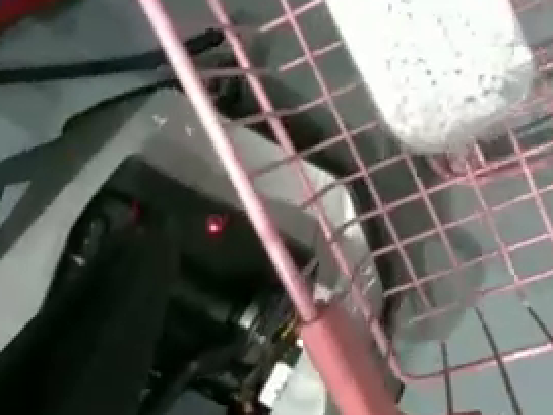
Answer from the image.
Q1. Of the spot at pixel (x=228, y=255) and the spot at pixel (x=13, y=64), which is a longer way from the camera?
A1. Seen from the camera, of the spot at pixel (x=228, y=255) and the spot at pixel (x=13, y=64) the further one is the spot at pixel (x=13, y=64).

Q2. Of the spot at pixel (x=43, y=66) and the spot at pixel (x=202, y=184), which is a longer way from the camera?
A2. Seen from the camera, of the spot at pixel (x=43, y=66) and the spot at pixel (x=202, y=184) the further one is the spot at pixel (x=43, y=66).

Q3. The spot at pixel (x=49, y=110): more than 0.5 m from the lens or not?
A3. yep

Q4. How far is the spot at pixel (x=43, y=66) located from the spot at pixel (x=49, y=110)?
A4. The Euclidean distance from the spot at pixel (x=43, y=66) to the spot at pixel (x=49, y=110) measures 0.075 m.

Q5. If I'm looking through this camera, how far away is the spot at pixel (x=39, y=104)?
A5. Measured from the camera, the spot at pixel (x=39, y=104) is 1.138 m away.

Q6. camera to the spot at pixel (x=112, y=37) distance pls
A6. The spot at pixel (x=112, y=37) appears at a camera distance of 1.078 m.

